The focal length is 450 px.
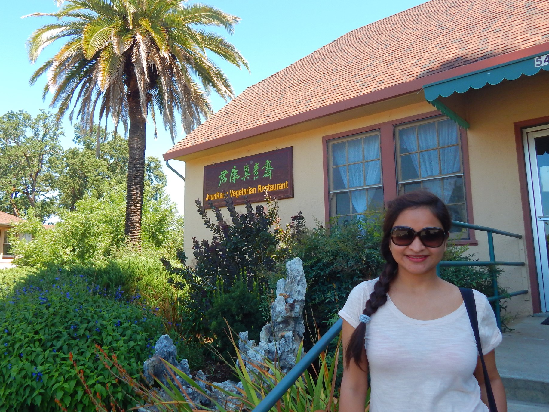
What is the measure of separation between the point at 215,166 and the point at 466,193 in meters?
5.42

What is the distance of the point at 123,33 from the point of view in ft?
42.6

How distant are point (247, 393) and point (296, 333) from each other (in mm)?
1380

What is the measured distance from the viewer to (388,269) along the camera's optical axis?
71.8 inches

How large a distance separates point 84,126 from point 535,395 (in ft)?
47.5

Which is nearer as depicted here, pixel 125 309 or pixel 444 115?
pixel 125 309

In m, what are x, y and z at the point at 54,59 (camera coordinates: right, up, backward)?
(-6.36, 4.24, -12.88)

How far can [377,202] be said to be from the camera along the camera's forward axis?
25.9 feet

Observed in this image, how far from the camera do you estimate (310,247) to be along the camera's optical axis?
5727 mm

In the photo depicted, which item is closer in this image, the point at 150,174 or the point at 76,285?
the point at 76,285

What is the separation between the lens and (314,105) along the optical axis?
8366 millimetres

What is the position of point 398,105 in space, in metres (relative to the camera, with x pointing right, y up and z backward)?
(2.04, 1.66, -7.63)

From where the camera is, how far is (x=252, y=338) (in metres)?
5.38

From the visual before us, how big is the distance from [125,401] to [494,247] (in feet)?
17.2

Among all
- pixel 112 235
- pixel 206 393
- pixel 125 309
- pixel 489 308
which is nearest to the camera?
pixel 489 308

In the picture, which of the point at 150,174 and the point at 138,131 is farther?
the point at 150,174

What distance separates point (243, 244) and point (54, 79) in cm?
996

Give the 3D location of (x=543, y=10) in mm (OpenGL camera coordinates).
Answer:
(4072, 2957, -7091)

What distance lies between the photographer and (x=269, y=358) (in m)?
3.79

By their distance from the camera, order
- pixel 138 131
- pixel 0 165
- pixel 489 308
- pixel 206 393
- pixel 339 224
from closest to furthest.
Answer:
pixel 489 308 → pixel 206 393 → pixel 339 224 → pixel 138 131 → pixel 0 165

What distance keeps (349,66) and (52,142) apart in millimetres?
40104

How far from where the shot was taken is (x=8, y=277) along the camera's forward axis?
10.6m

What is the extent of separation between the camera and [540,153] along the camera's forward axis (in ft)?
21.5
